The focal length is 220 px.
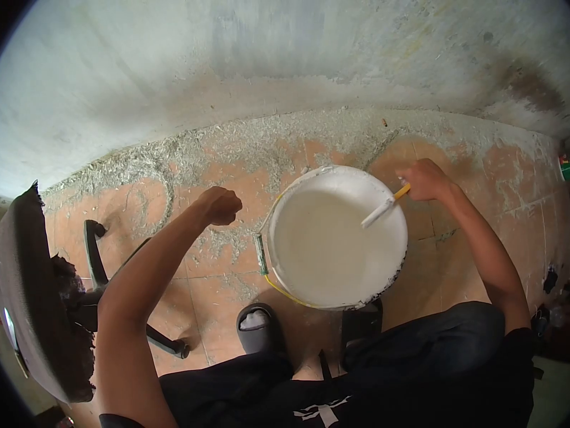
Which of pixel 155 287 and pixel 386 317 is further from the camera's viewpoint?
pixel 386 317

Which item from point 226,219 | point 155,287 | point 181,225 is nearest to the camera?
point 155,287

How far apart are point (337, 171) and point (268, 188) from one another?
249 mm

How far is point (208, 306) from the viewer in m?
0.569

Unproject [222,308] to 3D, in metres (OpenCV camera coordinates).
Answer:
(-0.184, 0.272, 0.571)

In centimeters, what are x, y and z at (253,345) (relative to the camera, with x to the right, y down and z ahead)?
(-9.0, 34.9, 50.5)

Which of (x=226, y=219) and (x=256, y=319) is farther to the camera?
(x=256, y=319)

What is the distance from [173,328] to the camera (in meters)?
0.554

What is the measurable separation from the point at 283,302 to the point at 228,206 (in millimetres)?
314

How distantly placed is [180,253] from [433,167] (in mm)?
474

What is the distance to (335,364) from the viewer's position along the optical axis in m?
0.542

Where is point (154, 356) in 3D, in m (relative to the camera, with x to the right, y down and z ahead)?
(-0.456, 0.484, 0.531)

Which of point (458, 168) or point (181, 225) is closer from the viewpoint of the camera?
point (181, 225)

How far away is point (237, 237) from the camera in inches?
23.71

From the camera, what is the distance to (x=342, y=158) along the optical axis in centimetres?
64.1

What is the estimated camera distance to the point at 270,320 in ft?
1.727

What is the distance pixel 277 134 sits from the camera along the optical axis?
653 millimetres

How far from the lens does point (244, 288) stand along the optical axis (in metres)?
0.582

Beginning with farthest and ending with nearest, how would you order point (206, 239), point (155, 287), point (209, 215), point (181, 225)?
point (206, 239) > point (209, 215) > point (181, 225) > point (155, 287)

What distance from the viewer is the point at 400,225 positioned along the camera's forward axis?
1.367 feet

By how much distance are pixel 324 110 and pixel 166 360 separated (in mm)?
1000

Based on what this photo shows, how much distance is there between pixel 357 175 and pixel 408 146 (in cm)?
38.6

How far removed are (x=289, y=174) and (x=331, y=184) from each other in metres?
0.183
